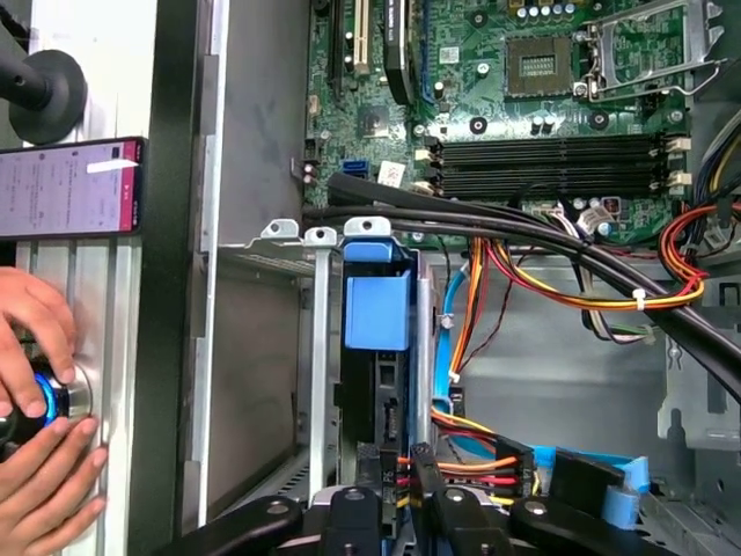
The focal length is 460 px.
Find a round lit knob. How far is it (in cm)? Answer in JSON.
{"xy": [52, 395], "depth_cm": 34.7}
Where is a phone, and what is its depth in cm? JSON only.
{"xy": [70, 187], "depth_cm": 37.3}
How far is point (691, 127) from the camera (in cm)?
28.5
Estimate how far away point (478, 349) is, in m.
0.307
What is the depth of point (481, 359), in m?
0.311
